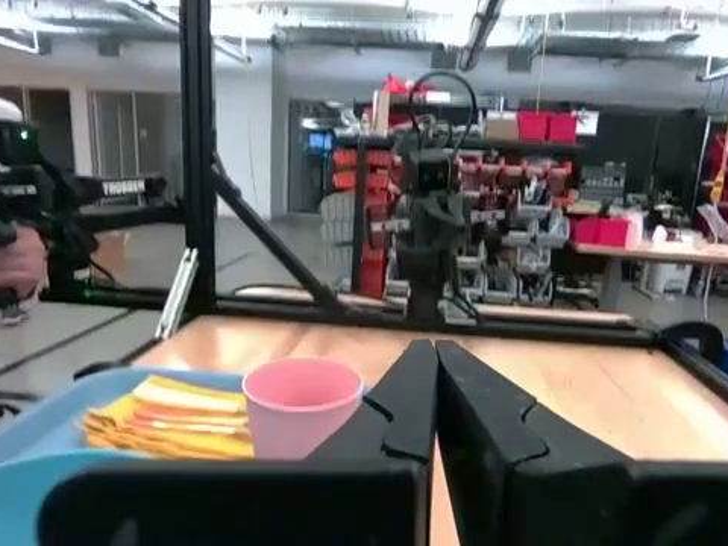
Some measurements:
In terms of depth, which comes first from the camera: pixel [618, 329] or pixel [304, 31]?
pixel [618, 329]
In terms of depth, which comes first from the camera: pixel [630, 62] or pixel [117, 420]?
pixel [117, 420]
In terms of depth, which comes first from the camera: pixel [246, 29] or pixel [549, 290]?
pixel [549, 290]
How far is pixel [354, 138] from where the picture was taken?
2.60 meters
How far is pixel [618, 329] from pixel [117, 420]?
0.71 meters
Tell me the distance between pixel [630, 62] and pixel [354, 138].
3.25 meters
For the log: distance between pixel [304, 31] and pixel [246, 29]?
0.55 meters
